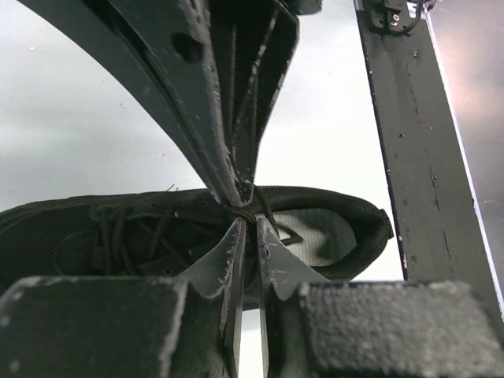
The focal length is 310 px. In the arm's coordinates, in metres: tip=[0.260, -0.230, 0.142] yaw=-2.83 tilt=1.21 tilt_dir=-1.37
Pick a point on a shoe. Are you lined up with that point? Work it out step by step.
Shoe: pixel (146, 234)
Going straight down, the gripper lands at: (211, 257)
Error right in the image ≈ -0.051 m
Error up in the image ≈ 0.004 m
Image right, in the arm's axes = (cos(yaw), sin(yaw)) = (cos(-2.83), sin(-2.83)) = (-0.952, -0.307)
Image up, in the arm's axes = (-sin(yaw), cos(yaw)) = (0.307, -0.952)
Move = error right * image right + error up * image up = -0.051 * (-0.952, -0.307) + 0.004 * (0.307, -0.952) = (0.050, 0.012) m
Goal = tip + move = (0.260, -0.230) + (0.050, 0.012) = (0.310, -0.218) m
Length of the move = sqrt(0.050^2 + 0.012^2) = 0.051 m
Lined up (within 0.02 m)? 0.051 >= 0.02, so no
